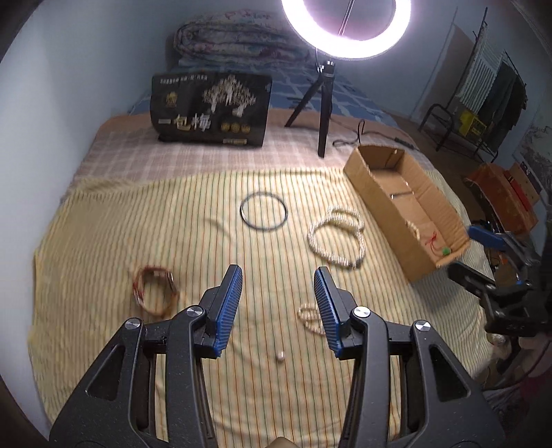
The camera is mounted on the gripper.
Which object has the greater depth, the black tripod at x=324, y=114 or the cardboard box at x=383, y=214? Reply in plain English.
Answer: Comparing how far the black tripod at x=324, y=114 and the cardboard box at x=383, y=214 are from the camera, the farther is the black tripod.
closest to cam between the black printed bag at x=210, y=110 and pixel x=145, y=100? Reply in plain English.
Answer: Weighing the black printed bag at x=210, y=110 against pixel x=145, y=100 for camera distance, the nearer is the black printed bag at x=210, y=110.
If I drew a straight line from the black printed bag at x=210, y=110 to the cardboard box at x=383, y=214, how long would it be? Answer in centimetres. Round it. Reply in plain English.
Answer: The distance of the black printed bag at x=210, y=110 from the cardboard box at x=383, y=214 is about 35 cm.
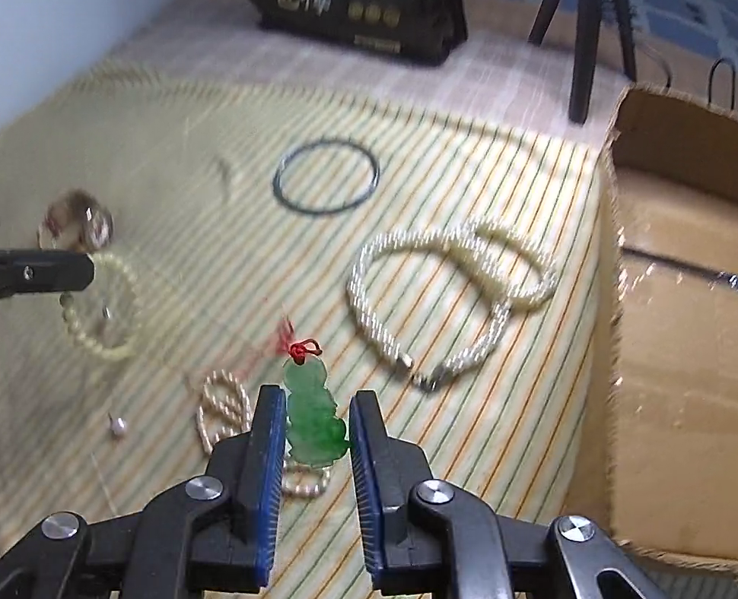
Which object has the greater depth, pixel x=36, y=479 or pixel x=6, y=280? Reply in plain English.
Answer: Comparing how far pixel x=36, y=479 and pixel x=6, y=280 are from the camera, the farther is pixel x=36, y=479.
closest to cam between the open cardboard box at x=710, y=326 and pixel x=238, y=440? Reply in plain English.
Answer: Weighing the open cardboard box at x=710, y=326 against pixel x=238, y=440 for camera distance, the nearer is pixel x=238, y=440.
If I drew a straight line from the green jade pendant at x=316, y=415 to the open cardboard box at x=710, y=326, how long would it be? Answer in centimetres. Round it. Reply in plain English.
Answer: The distance of the green jade pendant at x=316, y=415 from the open cardboard box at x=710, y=326 is about 23 cm.
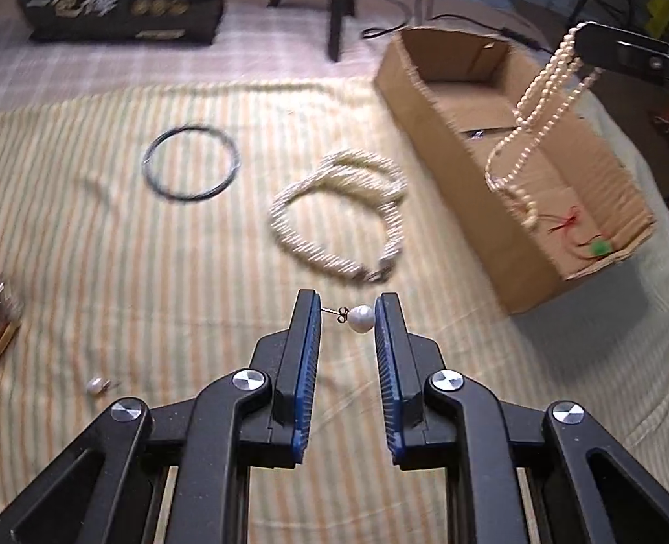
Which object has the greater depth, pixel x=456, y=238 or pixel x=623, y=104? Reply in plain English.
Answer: Comparing how far pixel x=456, y=238 and pixel x=623, y=104 are from the camera, the farther is pixel x=623, y=104.
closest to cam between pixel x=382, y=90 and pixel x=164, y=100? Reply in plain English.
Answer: Weighing pixel x=382, y=90 against pixel x=164, y=100 for camera distance, the nearer is pixel x=164, y=100.
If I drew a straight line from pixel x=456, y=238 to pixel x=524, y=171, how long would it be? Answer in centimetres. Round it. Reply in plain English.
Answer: The distance of pixel x=456, y=238 from pixel x=524, y=171 is about 12 cm.
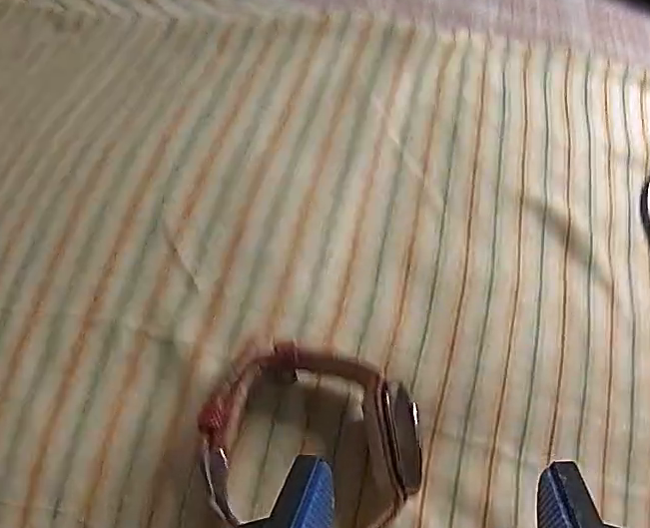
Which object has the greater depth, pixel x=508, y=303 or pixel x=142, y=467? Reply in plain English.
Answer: Comparing how far pixel x=508, y=303 and pixel x=142, y=467 are from the camera, the farther is pixel x=508, y=303.
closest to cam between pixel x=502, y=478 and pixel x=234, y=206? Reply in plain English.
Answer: Weighing pixel x=502, y=478 against pixel x=234, y=206 for camera distance, the nearer is pixel x=502, y=478.
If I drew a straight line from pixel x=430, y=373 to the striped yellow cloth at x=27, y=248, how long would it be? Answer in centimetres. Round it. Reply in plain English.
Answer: The distance of pixel x=430, y=373 from the striped yellow cloth at x=27, y=248 is about 14 cm.
